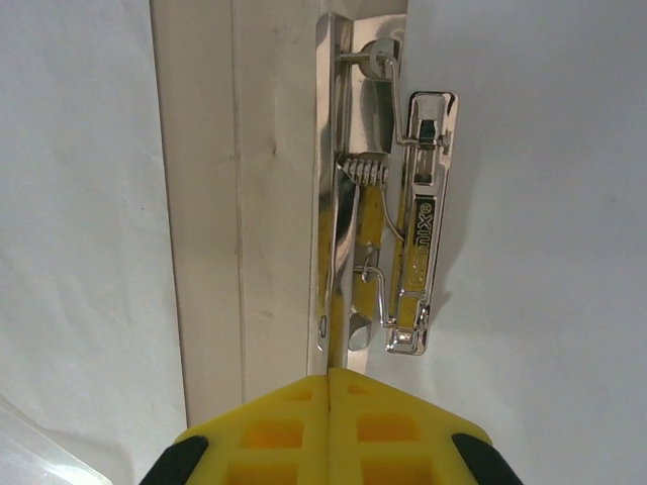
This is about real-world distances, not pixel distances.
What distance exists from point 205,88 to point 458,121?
0.06 meters

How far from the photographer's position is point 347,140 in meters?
0.09

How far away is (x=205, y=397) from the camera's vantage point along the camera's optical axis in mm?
123

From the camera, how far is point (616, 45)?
8.3 cm

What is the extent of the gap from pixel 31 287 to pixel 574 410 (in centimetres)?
16.3

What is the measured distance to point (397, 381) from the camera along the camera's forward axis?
11.4 cm

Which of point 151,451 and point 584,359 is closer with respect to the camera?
point 584,359

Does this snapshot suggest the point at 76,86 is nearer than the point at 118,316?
Yes

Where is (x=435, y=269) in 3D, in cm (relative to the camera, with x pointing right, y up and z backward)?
(2.8, -0.7, -10.0)

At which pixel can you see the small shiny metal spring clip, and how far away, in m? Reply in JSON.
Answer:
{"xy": [404, 232], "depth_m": 0.095}

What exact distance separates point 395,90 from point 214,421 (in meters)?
0.08

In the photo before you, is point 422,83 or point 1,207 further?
point 1,207

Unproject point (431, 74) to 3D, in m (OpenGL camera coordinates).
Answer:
(0.024, 0.038, -0.088)

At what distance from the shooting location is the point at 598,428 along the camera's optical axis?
4.51 inches

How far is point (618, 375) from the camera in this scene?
0.356 ft

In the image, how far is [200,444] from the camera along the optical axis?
0.06 m

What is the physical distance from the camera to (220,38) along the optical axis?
8.9 cm
